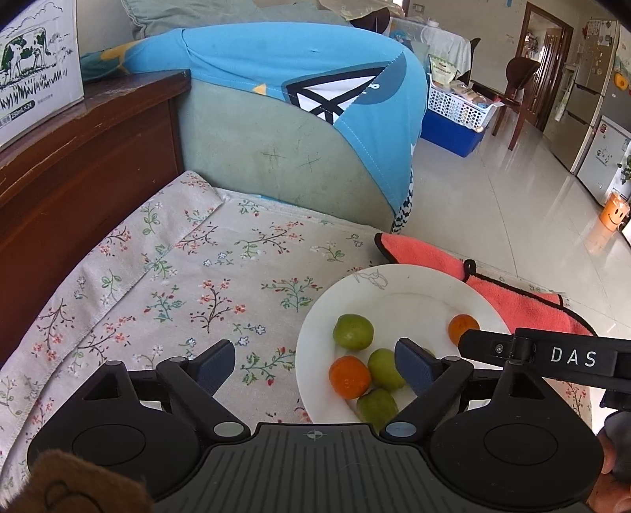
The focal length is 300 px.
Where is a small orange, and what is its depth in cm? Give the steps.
Pixel: (349, 376)
Opposite edges: (335, 391), (363, 363)
Size in the image = sqrt((363 - 335)^2 + (391 - 363)^2) = 40 px
True size ≈ 2.8 cm
Depth = focal length * true size / size in the image = 300 * 2.8 / 40 = 21.0 cm
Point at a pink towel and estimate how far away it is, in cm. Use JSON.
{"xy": [522, 309], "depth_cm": 24.7}
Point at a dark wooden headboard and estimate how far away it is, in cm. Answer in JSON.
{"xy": [79, 171], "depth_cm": 20.8}
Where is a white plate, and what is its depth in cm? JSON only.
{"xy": [413, 302], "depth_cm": 27.5}
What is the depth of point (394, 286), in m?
0.282
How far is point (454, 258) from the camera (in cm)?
31.0
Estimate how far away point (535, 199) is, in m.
1.285
